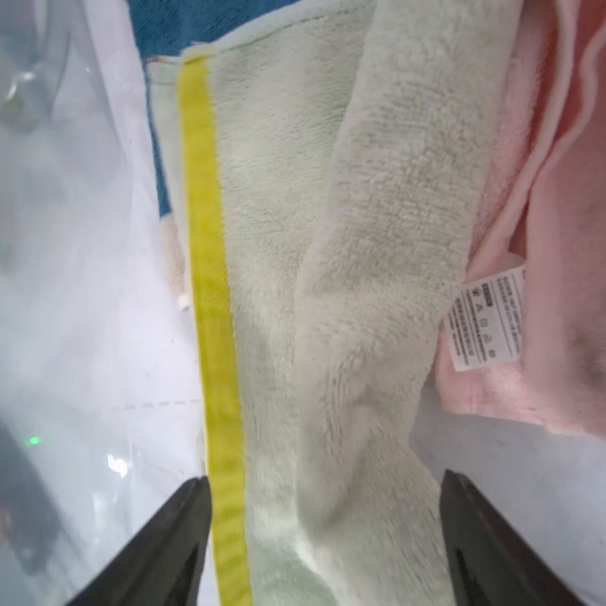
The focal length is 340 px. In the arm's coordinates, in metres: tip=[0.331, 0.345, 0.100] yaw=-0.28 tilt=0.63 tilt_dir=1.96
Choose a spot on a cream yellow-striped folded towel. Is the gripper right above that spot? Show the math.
Cream yellow-striped folded towel: pixel (350, 263)
Spot straight below the gripper: (395, 414)
Gap right in the picture ≈ -0.002 m
Gap up in the picture ≈ 0.064 m
Picture right, in the arm's axes = (cos(yaw), sin(yaw)) = (cos(-0.28), sin(-0.28)) = (0.961, -0.276)
Picture up, in the arm's axes = (-sin(yaw), cos(yaw)) = (0.276, 0.961)
Move = gap right × picture right + gap up × picture up = -0.002 × (0.961, -0.276) + 0.064 × (0.276, 0.961) = (0.016, 0.062) m
Goal = tip + move = (0.331, 0.345) + (0.016, 0.062) = (0.347, 0.407) m
Length of the move = √(0.016² + 0.062²) = 0.064 m
Lined up (within 0.02 m)? 0.064 ≥ 0.02, so no
